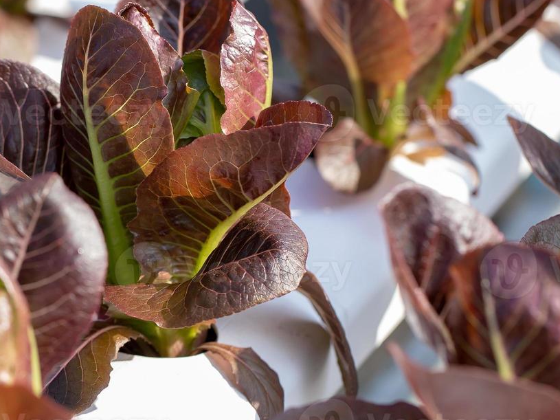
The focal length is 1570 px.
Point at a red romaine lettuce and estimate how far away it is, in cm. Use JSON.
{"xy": [161, 168], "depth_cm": 61.5}
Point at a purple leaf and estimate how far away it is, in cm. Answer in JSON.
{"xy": [7, 115], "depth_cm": 62.6}
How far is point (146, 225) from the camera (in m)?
0.637
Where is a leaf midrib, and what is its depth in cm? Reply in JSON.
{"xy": [104, 188], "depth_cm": 64.0}
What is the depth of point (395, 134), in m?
0.781
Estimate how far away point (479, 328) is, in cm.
55.0
